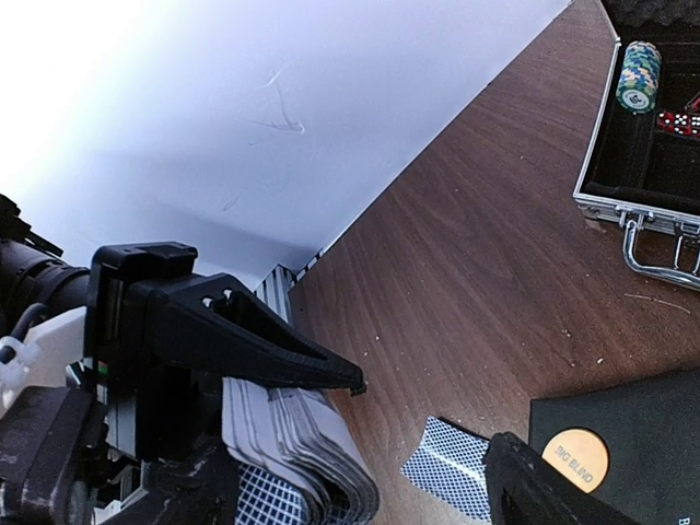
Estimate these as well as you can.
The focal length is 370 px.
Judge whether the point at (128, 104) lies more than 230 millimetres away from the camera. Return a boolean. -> True
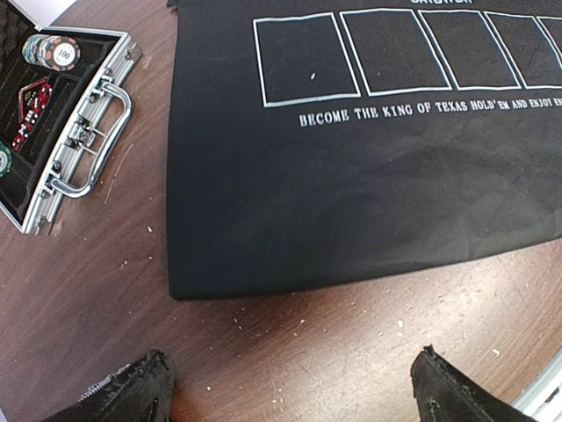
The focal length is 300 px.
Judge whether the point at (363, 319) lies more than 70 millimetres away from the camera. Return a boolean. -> True
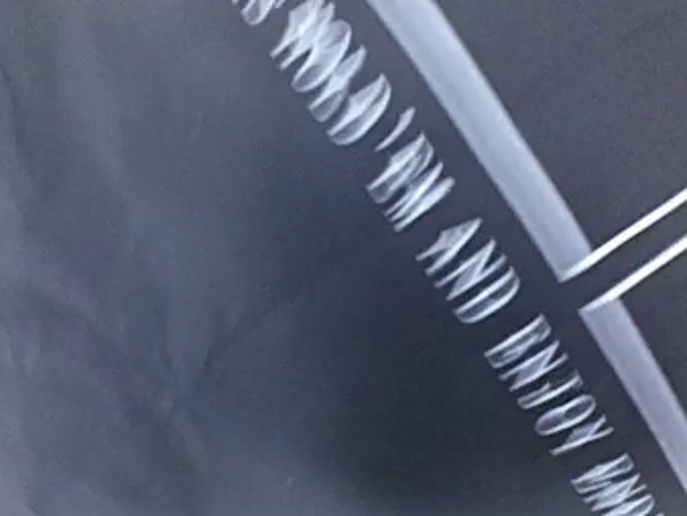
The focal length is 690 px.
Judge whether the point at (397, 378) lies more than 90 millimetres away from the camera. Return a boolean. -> True
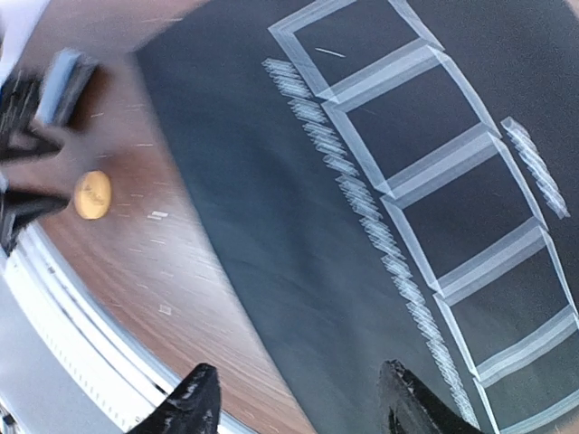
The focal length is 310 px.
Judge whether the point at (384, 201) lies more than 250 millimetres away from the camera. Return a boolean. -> False
